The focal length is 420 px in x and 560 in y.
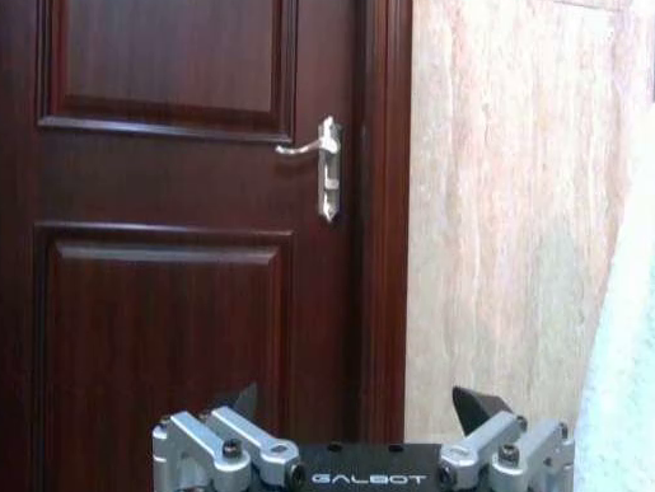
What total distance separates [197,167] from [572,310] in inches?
28.61

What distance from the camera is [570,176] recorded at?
0.766 m

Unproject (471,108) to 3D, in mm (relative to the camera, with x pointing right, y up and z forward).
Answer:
(259, 185, 741)

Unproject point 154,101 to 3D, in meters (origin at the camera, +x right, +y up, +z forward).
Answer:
(-0.312, 0.196, 0.757)

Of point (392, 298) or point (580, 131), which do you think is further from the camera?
point (580, 131)

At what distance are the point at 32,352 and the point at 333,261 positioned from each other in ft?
1.781

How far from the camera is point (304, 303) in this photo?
78.9cm

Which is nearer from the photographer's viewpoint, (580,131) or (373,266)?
(373,266)

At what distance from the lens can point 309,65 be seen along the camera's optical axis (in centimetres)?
79.9

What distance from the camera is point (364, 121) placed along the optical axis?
74.8 cm

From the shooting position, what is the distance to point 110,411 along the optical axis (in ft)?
2.407

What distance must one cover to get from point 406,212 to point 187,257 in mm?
398

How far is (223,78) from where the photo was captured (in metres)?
0.776

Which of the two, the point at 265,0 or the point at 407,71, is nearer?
the point at 407,71

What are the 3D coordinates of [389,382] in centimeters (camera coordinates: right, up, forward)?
(10.6, -17.3, 69.0)

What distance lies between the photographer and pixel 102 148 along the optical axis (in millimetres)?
741

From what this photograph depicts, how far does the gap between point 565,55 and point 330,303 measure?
0.565 meters

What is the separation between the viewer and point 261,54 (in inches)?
30.99

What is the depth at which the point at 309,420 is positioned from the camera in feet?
2.582

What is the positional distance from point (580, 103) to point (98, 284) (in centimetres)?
91.9

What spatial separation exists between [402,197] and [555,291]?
0.328m
